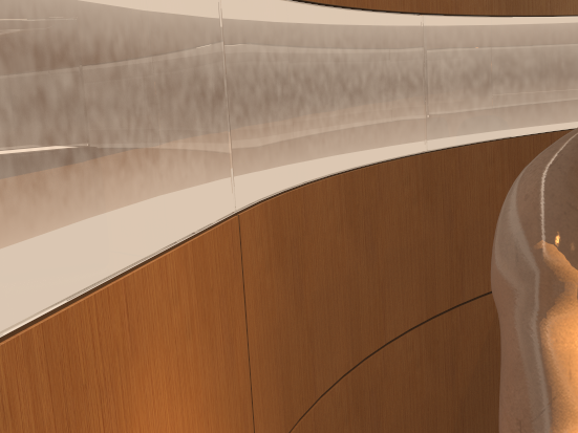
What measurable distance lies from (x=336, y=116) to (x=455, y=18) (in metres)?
0.84

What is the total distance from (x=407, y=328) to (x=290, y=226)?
0.88 m

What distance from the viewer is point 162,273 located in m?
1.28

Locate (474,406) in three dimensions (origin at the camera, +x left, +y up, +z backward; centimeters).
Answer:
(-63, -65, -317)

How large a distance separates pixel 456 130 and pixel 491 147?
22 cm

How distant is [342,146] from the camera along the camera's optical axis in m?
2.37

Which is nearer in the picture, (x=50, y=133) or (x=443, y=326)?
(x=50, y=133)

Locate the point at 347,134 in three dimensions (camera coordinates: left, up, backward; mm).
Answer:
(-148, 207, -2399)

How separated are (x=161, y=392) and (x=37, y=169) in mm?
432

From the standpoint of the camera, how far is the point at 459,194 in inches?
119

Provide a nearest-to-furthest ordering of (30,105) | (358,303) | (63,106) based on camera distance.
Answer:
(30,105) → (63,106) → (358,303)

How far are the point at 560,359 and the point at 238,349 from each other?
0.86 meters

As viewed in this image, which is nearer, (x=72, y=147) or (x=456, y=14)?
(x=72, y=147)

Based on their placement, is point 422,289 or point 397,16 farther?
point 422,289

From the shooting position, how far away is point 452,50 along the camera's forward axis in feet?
9.72

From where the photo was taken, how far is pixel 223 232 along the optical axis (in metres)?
1.58

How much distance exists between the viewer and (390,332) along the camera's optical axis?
2.67 m

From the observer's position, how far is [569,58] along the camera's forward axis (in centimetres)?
347

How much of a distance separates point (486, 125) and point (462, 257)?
1.48 feet

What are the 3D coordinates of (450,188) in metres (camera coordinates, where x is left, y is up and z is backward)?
(-0.51, 0.09, -2.98)

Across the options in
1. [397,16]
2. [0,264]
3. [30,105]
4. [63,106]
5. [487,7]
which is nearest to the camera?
[0,264]

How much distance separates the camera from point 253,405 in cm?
173

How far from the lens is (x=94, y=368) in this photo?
1049mm
